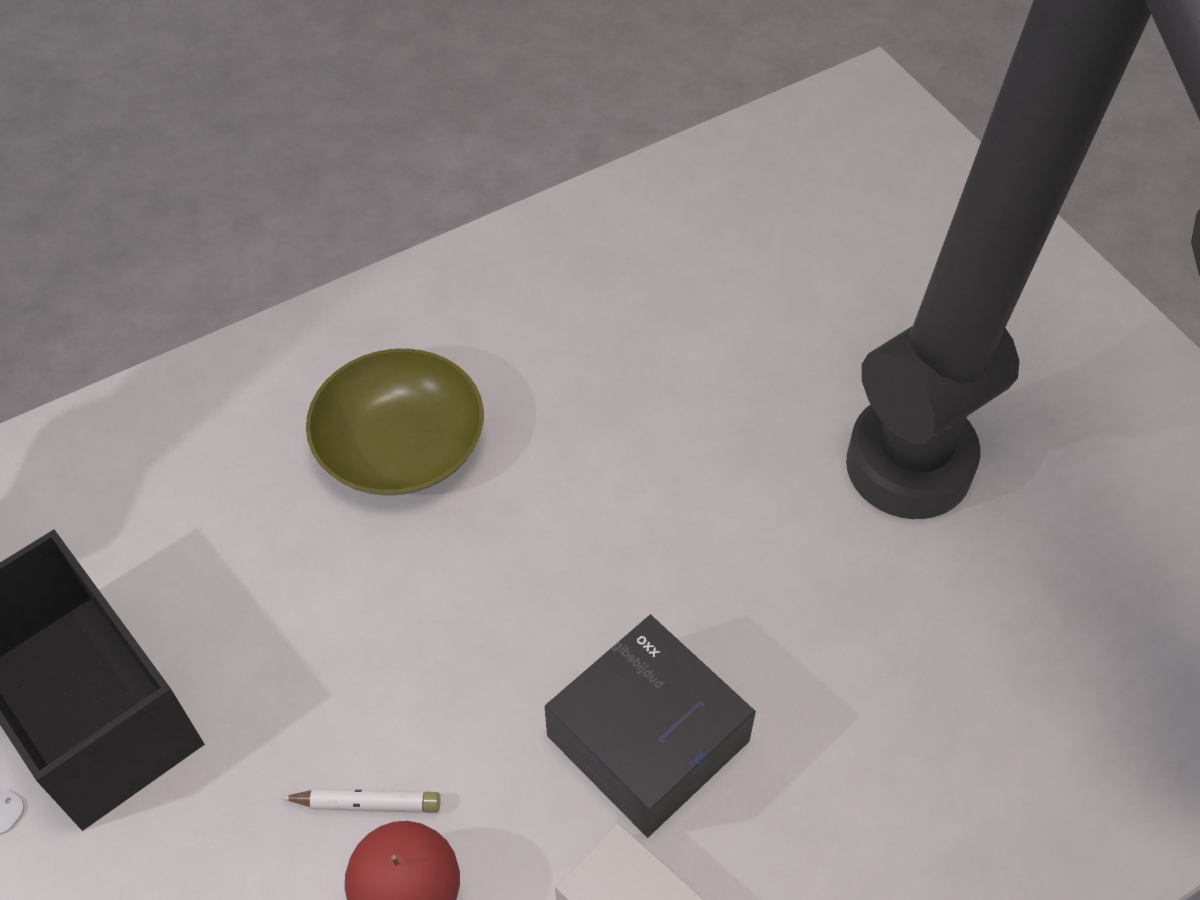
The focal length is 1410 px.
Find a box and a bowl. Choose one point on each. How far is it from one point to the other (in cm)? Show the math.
Box: pixel (649, 724), depth ≈ 84.7 cm
Bowl: pixel (395, 421), depth ≈ 102.7 cm
Gap across the image ≈ 25.7 cm
Depth gap = 102.7 - 84.7 = 18.0 cm
Distance = sqrt(gap across the image^2 + depth gap^2) = sqrt(25.7^2 + 18.0^2) = 31.4 cm
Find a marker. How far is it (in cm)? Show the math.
Position in the image: (368, 800)
Opposite edges: (281, 797), (439, 802)
Apparent span = sqrt((439 - 281)^2 + (802 - 797)^2) = 158 px
Actual span ≈ 9.8 cm
Depth = focal length * actual span / apparent span = 1410 * 9.8 / 158 = 87.5 cm
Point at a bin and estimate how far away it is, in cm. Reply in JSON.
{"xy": [81, 687], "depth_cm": 91.2}
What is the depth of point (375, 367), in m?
1.032
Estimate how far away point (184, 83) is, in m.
2.454
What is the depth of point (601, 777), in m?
0.854
